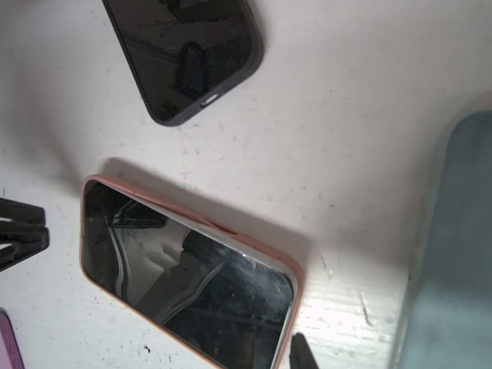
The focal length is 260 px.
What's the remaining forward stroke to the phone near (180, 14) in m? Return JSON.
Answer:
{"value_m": 0.097}
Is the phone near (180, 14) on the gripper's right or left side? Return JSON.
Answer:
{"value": "left"}
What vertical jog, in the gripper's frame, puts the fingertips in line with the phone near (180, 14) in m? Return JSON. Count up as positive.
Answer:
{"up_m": 0.106}
